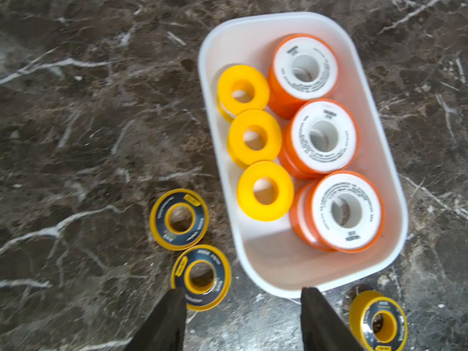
- On the wrist camera, does the arm need to shift up or down to be pointed dead at the orange white-faced tape spool located at (303,74)?
- Up
- Fingertips to the white storage box located at (284,266): how far?
- 15.9 centimeters
- can u tell if the orange white-faced tape spool located at (303,74) is left or right of gripper
- Right
- if the hand moves 40 centimeters straight ahead, does it still fall short of the orange white-faced tape spool located at (303,74)
(Y/N)
- N
